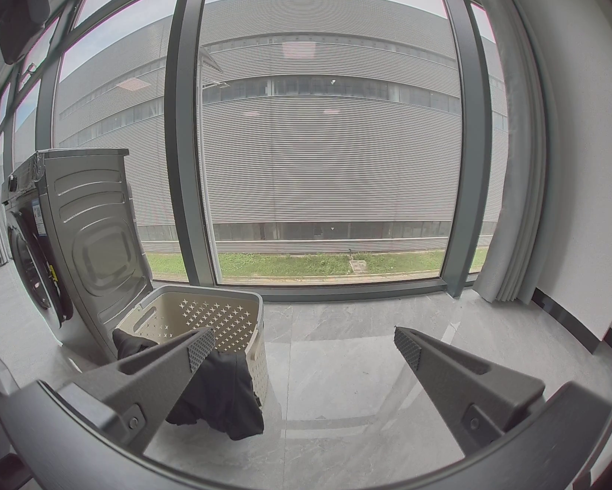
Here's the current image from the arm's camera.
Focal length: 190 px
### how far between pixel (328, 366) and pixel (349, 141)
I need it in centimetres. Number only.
95.4

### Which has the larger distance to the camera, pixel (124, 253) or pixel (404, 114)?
pixel (404, 114)

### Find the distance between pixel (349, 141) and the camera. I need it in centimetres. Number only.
80.6

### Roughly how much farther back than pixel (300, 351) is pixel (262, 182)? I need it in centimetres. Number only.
12.6

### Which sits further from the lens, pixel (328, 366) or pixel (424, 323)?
pixel (424, 323)

